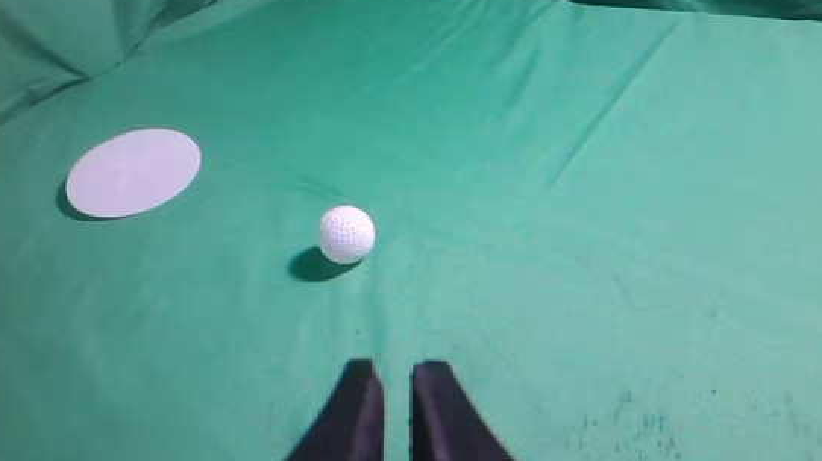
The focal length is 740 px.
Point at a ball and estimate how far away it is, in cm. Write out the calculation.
Location: (348, 231)
Edges: (348, 206), (348, 263)
Apparent size = 263 - 206 = 57 px
Physical size ≈ 3.8 cm
Distance = focal length · physical size / apparent size = 740 · 3.8 / 57 = 49.3 cm
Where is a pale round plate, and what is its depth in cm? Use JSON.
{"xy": [138, 170], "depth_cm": 68.4}
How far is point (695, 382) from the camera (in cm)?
39.2
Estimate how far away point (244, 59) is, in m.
0.849
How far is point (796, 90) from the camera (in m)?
0.578
